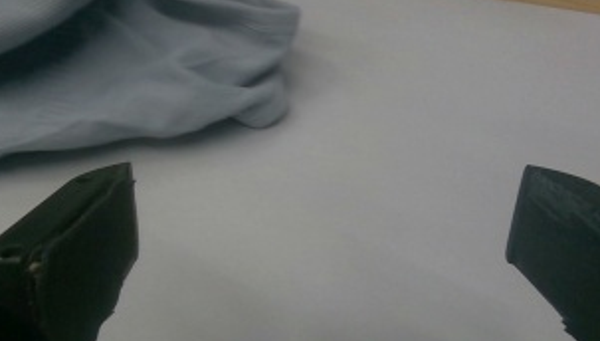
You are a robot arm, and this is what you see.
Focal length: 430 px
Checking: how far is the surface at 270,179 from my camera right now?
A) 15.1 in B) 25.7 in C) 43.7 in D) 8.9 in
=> D)
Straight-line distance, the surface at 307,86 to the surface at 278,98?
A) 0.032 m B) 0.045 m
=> B)
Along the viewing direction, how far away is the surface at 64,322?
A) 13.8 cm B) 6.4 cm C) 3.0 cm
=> B)
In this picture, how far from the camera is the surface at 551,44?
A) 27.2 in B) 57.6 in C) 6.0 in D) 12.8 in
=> D)
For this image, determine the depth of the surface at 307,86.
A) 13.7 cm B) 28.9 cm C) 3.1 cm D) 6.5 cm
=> B)
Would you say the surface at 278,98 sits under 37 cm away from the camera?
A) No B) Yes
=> B)
